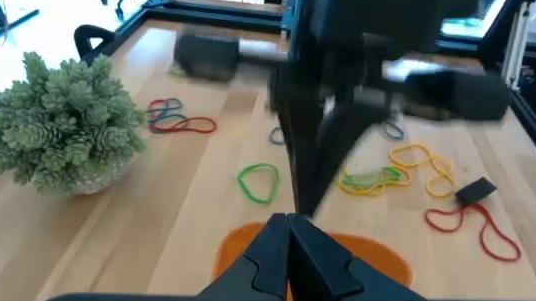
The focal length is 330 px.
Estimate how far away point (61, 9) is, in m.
2.780
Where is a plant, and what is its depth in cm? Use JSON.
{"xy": [59, 136], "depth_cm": 28.2}
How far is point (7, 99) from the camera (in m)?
0.283
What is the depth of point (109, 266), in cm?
31.2
